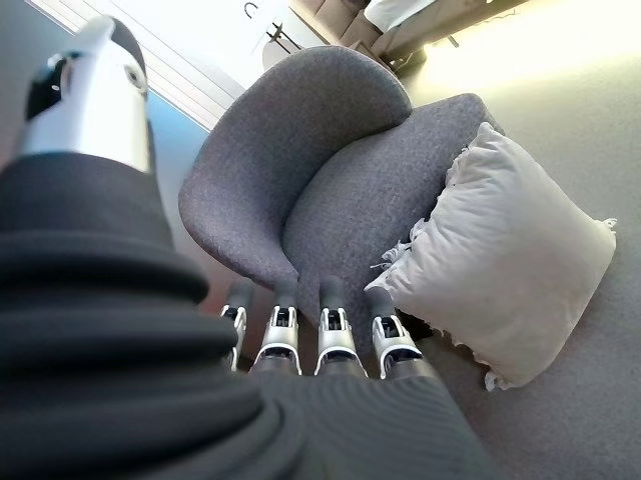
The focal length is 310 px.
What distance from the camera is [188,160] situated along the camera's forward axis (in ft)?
4.031

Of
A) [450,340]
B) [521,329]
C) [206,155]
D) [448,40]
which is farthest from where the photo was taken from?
[448,40]

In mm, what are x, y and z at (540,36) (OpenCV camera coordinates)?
(946, -715, 1257)

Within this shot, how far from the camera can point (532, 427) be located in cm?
62.1

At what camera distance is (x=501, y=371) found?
662 mm

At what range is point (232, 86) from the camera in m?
1.989

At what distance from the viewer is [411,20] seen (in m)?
1.804

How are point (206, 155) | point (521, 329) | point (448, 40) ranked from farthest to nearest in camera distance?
point (448, 40) → point (206, 155) → point (521, 329)

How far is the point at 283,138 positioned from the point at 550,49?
3.415ft

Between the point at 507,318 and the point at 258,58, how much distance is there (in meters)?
1.971

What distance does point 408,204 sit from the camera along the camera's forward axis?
0.691 metres

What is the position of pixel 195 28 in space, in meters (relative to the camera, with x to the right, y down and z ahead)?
(-0.615, -1.117, 1.869)

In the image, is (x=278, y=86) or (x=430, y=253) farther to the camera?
(x=278, y=86)

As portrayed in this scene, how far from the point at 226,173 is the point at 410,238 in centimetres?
71.6

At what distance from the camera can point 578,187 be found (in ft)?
2.728

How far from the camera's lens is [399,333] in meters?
0.122

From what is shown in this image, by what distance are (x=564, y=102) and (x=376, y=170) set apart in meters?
0.720

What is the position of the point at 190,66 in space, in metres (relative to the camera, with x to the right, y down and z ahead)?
(-0.657, -0.911, 1.897)

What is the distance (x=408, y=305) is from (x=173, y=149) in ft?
3.345

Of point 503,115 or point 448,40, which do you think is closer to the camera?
point 503,115

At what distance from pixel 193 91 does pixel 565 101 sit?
1.801m

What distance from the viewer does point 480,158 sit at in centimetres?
60.5

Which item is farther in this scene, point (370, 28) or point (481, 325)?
point (370, 28)
